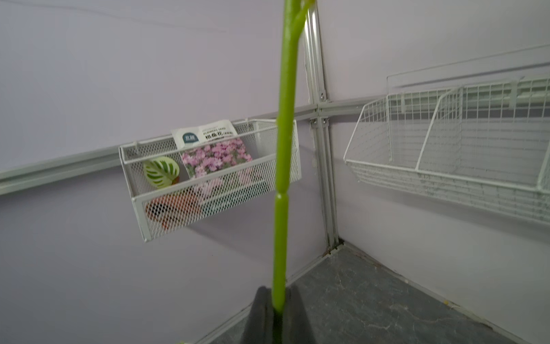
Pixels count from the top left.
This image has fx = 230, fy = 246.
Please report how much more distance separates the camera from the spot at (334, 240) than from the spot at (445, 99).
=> About 30.3 centimetres.
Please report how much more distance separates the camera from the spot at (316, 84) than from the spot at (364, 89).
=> About 8.0 centimetres.
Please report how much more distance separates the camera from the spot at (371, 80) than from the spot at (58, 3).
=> About 15.6 centimetres.
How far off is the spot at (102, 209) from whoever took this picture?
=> The spot at (102, 209) sits about 38.4 centimetres away.
